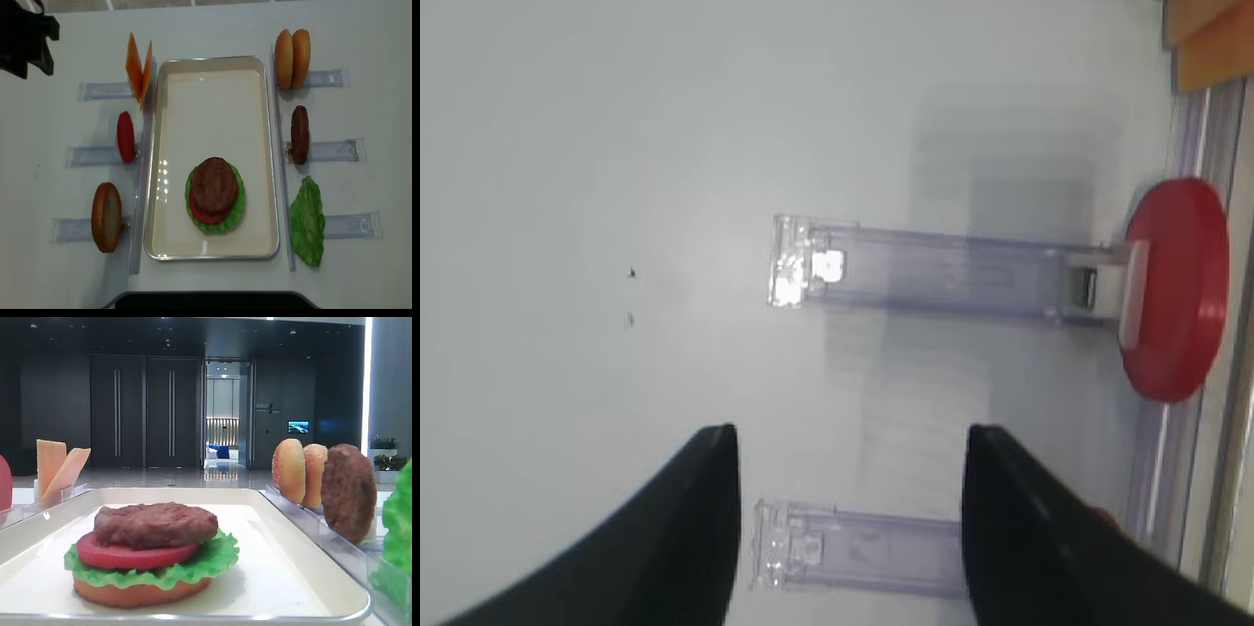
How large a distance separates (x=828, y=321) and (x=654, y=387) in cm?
8.4

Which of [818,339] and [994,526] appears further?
[818,339]

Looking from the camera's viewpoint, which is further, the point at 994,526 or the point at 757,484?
the point at 757,484

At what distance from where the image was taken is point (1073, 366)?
12.39 inches

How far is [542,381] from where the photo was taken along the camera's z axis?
32.4 cm

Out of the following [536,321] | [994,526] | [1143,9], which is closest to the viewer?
[994,526]

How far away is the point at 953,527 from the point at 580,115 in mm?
245

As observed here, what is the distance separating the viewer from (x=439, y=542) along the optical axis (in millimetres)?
336

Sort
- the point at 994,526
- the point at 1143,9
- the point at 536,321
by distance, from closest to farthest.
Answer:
the point at 994,526 < the point at 1143,9 < the point at 536,321

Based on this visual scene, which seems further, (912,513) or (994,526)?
(912,513)

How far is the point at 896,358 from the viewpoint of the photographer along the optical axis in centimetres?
31.7

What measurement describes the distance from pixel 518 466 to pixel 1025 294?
0.240 m

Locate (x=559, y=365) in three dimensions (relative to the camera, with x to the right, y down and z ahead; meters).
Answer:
(-0.124, 0.023, 0.323)

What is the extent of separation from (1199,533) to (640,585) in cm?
31.5

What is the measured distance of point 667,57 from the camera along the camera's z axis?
0.999 feet

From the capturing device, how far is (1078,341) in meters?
0.313

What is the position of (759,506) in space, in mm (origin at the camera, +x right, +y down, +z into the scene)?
(-35, 88, 328)

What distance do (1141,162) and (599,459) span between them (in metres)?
0.272

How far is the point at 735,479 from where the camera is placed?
0.117 meters

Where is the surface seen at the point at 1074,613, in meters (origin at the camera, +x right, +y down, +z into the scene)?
(0.022, 0.028, 0.068)

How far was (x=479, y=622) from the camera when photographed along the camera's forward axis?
0.218 ft

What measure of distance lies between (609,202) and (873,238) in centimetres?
11.7

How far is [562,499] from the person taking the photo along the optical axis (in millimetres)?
331
